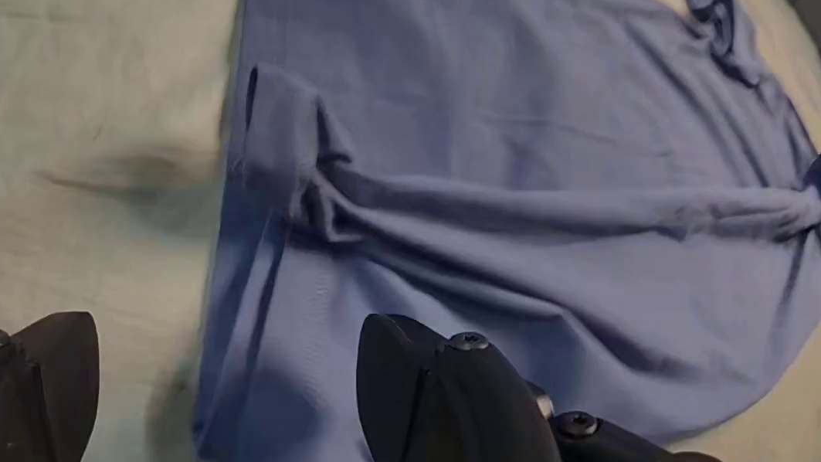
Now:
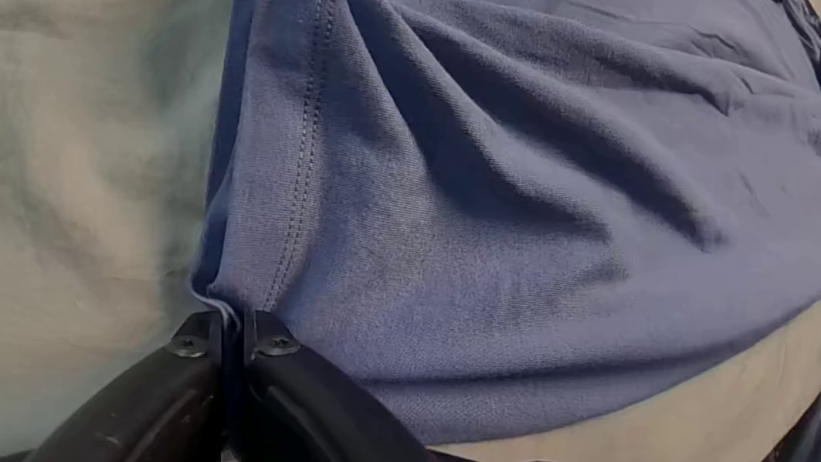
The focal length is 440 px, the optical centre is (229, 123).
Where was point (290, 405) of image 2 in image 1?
on the gripper
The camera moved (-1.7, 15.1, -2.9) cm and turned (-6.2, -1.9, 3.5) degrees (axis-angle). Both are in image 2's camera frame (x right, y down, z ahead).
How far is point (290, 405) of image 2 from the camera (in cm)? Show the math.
In image 1: it moves with the camera, so can't triangulate
Estimated depth: about 6.8 cm
